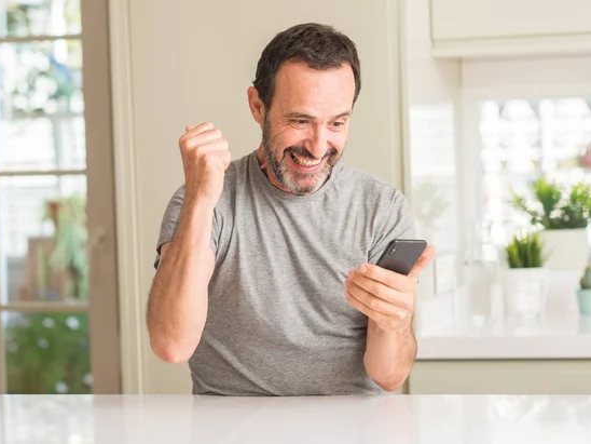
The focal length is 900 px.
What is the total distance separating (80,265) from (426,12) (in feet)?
4.12

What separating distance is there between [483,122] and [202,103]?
41.2 inches

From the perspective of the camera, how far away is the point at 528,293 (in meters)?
2.55

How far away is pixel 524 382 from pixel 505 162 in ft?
3.42

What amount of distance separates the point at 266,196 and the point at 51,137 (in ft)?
4.00

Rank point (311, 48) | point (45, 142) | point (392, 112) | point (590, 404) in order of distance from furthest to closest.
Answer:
1. point (45, 142)
2. point (392, 112)
3. point (311, 48)
4. point (590, 404)

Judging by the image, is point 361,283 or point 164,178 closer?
point 361,283

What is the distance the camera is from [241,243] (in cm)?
167

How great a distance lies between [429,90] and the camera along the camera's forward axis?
2.54 m

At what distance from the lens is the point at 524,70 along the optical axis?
2.94 m

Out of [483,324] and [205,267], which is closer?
[205,267]

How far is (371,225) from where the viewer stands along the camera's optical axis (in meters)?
1.71

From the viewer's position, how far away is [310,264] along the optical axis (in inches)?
66.1

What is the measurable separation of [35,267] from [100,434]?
5.36 feet

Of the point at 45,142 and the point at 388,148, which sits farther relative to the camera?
the point at 45,142

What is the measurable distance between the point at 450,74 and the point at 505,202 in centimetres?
48

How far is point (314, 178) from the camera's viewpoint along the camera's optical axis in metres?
1.68

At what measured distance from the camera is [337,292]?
1.67 metres

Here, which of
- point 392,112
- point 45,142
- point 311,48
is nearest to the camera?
point 311,48

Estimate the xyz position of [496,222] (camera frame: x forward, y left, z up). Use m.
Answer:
(2.98, -0.66, 0.00)

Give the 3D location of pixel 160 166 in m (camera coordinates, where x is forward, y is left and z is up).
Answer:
(2.45, 0.37, 0.15)

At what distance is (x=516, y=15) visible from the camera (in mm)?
2421

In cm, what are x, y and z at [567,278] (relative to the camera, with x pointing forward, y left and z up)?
(278, -84, -17)
